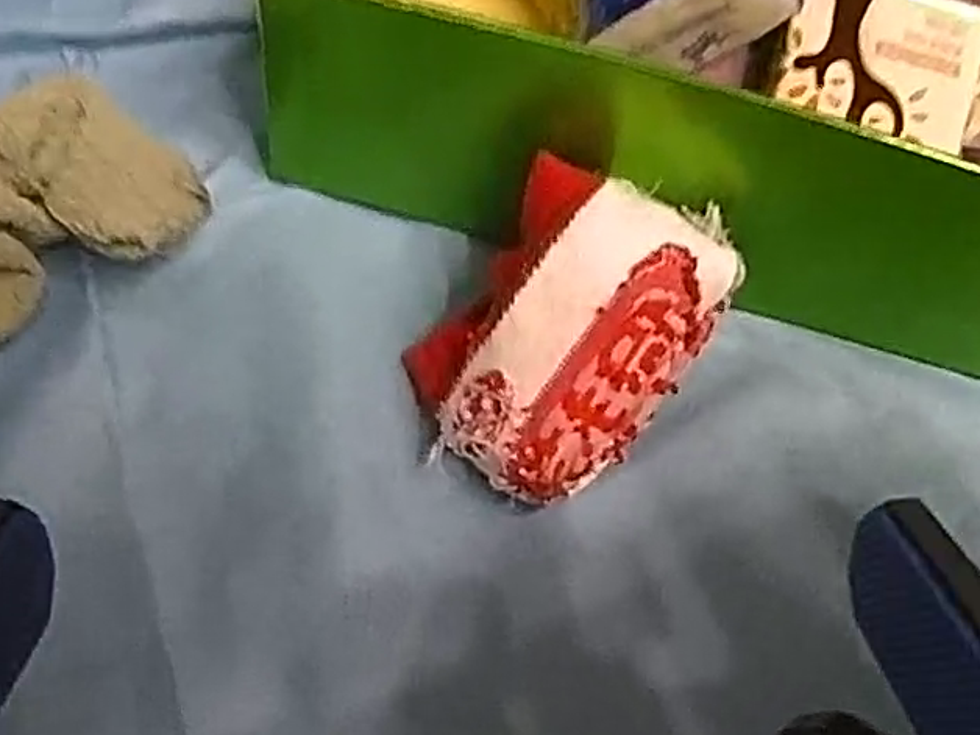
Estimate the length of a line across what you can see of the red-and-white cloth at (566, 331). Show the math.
Real span ≈ 6.9 cm
Endpoints: (476, 466), (654, 202)
Span in pixels = sqrt((654 - 476)^2 + (466 - 202)^2) = 318 px
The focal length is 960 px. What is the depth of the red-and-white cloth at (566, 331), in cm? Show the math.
Distance = focal length * real span / span in pixels = 960 * 6.9 / 318 = 20.8 cm
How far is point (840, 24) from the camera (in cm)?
21.2
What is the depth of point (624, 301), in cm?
19.6
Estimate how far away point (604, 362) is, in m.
0.19
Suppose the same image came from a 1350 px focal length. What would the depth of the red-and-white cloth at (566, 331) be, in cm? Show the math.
Distance = focal length * real span / span in pixels = 1350 * 6.9 / 318 = 29.3 cm
